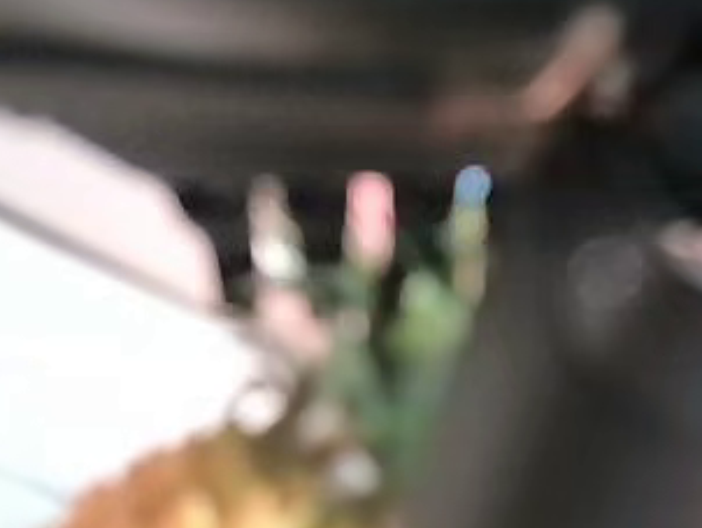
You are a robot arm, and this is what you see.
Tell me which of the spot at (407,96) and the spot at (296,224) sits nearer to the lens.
the spot at (407,96)
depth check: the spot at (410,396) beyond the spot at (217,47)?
yes
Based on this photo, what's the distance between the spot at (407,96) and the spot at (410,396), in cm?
8.9 cm
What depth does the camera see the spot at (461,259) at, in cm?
13.9 cm
